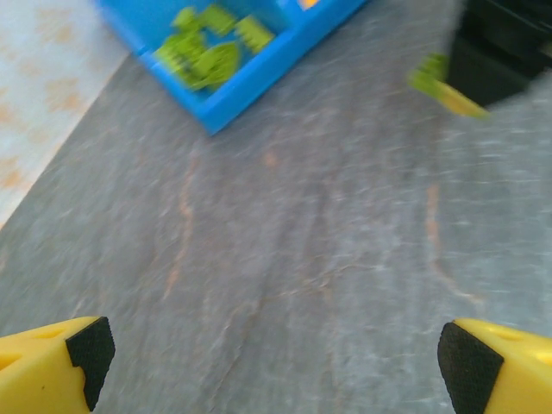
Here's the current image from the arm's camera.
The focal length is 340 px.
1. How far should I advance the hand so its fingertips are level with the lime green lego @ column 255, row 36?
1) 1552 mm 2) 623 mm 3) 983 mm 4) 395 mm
4
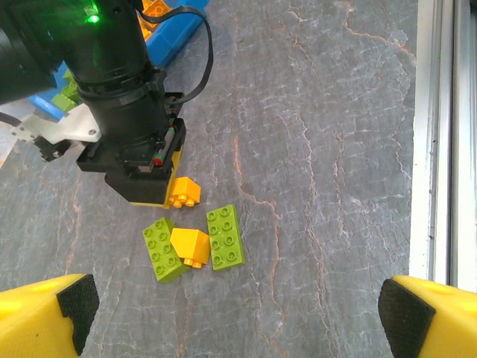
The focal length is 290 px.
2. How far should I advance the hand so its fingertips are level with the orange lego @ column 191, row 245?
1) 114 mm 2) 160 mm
2
